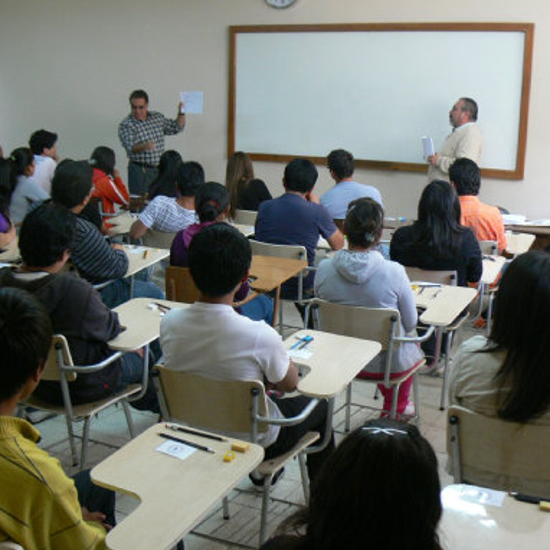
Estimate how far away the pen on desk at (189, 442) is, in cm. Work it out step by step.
Edges: (158, 434), (214, 452)
Physical size ≈ 16.0 cm
Size in the image = √((214 − 158)² + (452 − 434)²) = 59 px
Focal length ≈ 780 px
Distance from the camera = focal length × physical size / size in the image = 780 × 16.0 / 59 = 211.5 cm
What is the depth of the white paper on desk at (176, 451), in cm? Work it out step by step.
Edges: (160, 444), (191, 455)
Physical size ≈ 9.0 cm
Size in the image = √((191 − 160)² + (455 − 444)²) = 33 px
Distance from the camera = focal length × physical size / size in the image = 780 × 9.0 / 33 = 212.7 cm
